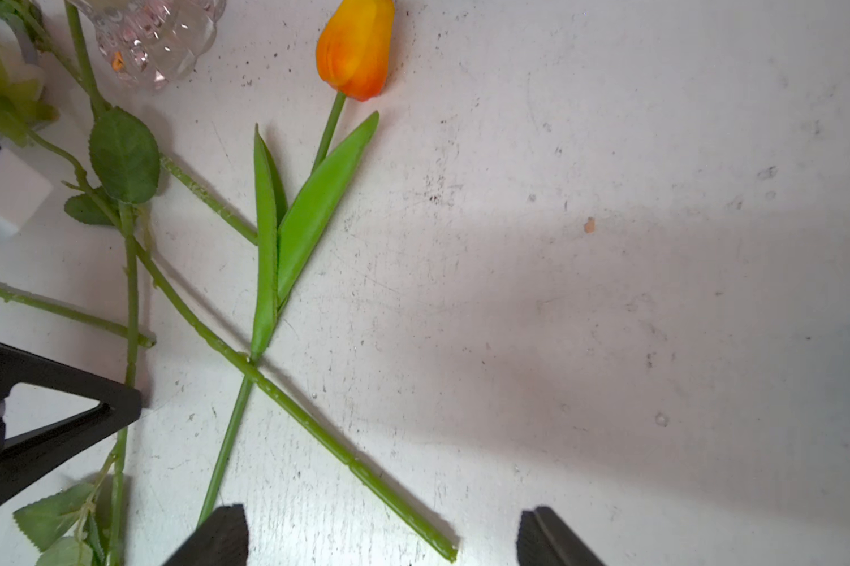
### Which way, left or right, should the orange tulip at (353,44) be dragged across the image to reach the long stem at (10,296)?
Left

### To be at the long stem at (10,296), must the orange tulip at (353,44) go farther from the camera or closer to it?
Farther

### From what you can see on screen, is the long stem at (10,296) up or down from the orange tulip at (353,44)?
Down

